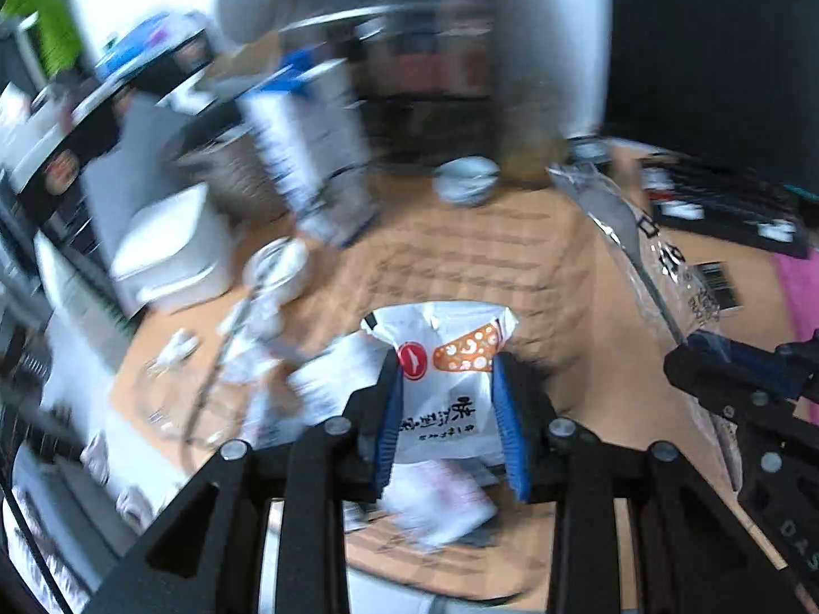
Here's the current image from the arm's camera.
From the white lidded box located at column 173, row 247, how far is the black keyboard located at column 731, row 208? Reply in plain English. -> The estimated distance from the black keyboard to the white lidded box is 0.678 m.
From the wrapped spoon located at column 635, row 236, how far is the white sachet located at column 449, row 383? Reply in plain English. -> The estimated distance from the white sachet to the wrapped spoon is 0.091 m.
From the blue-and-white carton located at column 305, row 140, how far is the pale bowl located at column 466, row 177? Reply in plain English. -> The estimated distance from the pale bowl to the blue-and-white carton is 0.193 m.
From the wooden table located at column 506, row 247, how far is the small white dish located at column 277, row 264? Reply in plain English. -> The estimated distance from the small white dish to the wooden table is 0.245 m.
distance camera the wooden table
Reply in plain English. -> Looking through the camera, the wooden table is about 0.370 m away.
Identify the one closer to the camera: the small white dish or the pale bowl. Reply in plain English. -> Of the pale bowl and the small white dish, the one nearer the lens is the small white dish.
